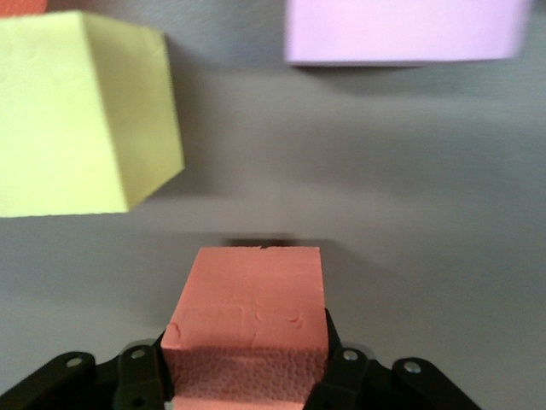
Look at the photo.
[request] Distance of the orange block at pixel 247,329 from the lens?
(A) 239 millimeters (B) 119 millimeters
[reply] (B) 119 millimeters
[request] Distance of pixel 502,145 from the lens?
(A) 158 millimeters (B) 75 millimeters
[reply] (A) 158 millimeters
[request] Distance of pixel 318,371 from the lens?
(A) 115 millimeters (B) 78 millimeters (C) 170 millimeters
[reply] (A) 115 millimeters
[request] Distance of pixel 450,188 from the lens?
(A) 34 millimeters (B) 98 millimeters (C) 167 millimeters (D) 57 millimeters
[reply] (C) 167 millimeters
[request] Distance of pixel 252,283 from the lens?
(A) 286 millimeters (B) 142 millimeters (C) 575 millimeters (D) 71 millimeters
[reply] (B) 142 millimeters
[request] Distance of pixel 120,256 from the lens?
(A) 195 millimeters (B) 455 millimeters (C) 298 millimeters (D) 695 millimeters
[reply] (A) 195 millimeters
